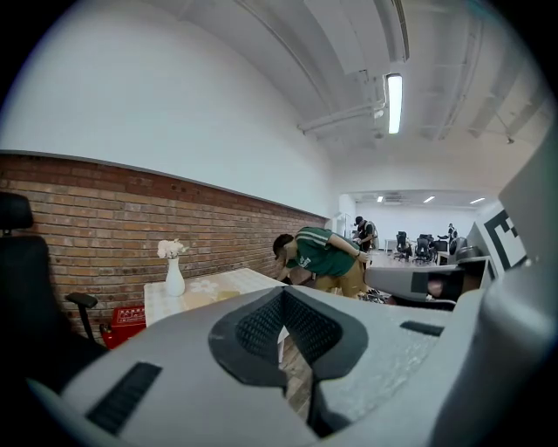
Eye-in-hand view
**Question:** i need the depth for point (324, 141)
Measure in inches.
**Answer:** Around 107.8 inches.

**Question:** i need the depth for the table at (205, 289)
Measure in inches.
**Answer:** Around 26.7 inches.

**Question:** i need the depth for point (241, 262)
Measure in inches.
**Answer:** Around 51.7 inches.

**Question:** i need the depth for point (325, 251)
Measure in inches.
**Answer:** Around 47.1 inches.

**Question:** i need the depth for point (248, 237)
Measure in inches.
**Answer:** Around 54.9 inches.

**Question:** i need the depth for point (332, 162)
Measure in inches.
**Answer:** Around 132.9 inches.

